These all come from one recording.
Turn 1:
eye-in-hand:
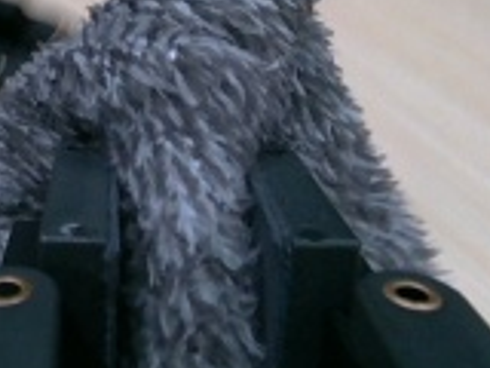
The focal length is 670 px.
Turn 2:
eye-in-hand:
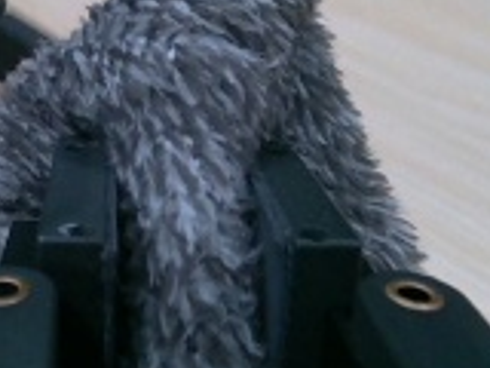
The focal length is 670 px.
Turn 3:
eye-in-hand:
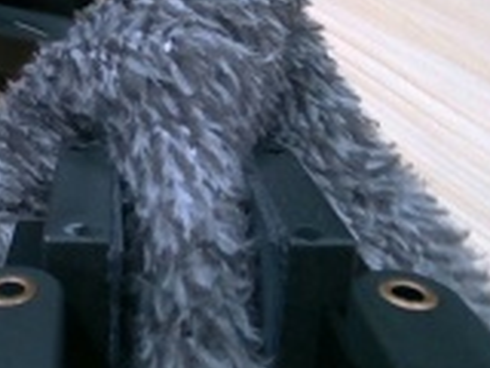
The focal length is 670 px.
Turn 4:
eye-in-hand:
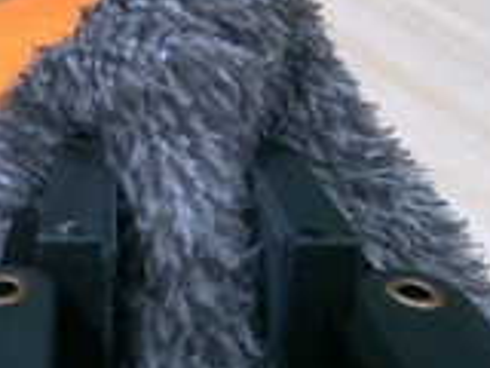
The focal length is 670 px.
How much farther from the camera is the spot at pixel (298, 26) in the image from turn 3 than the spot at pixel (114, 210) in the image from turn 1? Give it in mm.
25

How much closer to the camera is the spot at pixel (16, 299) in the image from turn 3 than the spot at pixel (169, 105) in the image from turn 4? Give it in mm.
23

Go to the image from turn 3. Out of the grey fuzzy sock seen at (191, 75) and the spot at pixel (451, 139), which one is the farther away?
spot at pixel (451, 139)

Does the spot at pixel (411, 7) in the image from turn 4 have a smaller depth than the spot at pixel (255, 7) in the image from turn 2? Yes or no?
No

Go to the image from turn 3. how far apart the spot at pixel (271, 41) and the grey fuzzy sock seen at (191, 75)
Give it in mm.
15

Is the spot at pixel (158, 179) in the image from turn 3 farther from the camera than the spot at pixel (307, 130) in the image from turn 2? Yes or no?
No

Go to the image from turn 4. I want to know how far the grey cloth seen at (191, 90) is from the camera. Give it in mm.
87

